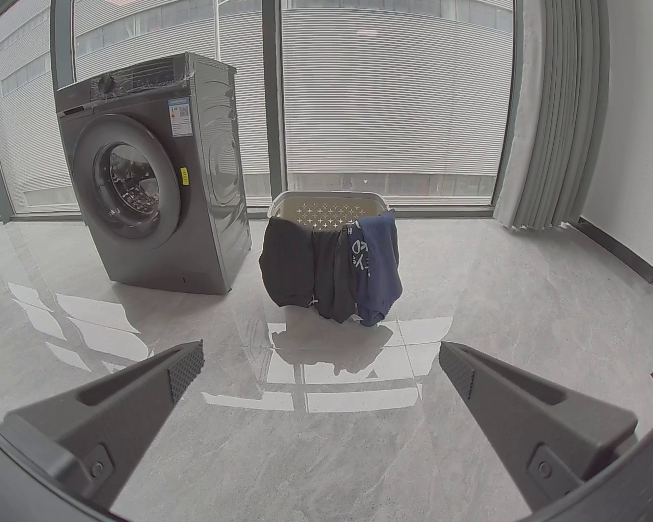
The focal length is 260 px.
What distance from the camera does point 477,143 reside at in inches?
53.78

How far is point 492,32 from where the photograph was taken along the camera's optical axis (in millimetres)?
967

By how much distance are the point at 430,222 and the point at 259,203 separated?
1059mm

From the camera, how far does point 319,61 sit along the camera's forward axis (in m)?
1.089

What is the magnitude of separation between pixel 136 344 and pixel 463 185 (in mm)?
1893

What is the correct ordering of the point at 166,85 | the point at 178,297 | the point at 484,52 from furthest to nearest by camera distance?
1. the point at 484,52
2. the point at 178,297
3. the point at 166,85

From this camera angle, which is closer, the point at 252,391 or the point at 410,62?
the point at 252,391

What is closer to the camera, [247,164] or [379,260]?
[379,260]

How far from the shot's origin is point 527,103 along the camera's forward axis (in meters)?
0.991

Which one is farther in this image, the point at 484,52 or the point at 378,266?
the point at 484,52

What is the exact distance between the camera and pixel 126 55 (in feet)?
3.072

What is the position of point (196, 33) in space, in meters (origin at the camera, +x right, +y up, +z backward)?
(-0.698, 1.189, -0.924)

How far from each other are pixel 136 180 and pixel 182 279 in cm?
40.3

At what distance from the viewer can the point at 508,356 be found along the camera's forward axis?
707mm

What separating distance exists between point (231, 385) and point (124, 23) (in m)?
1.946

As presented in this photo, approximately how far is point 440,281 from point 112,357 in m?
1.234

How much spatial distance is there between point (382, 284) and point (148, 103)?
33.78 inches

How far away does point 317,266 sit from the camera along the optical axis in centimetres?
74.9

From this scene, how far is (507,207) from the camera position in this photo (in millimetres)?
1328

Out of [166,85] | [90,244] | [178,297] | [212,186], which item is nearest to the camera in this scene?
[166,85]

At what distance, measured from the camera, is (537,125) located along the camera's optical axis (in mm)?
1019

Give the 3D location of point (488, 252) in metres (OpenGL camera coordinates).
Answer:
(0.834, 0.021, -1.206)

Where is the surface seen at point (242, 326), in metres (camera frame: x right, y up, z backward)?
(-0.275, -0.224, -0.832)
